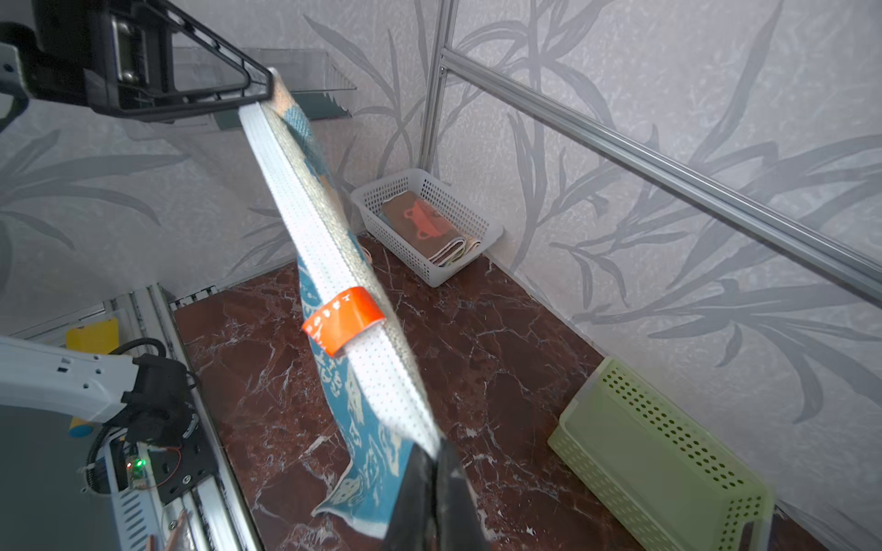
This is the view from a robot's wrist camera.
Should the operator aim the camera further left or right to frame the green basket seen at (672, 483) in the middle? Right
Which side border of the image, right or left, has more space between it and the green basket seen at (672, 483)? Left
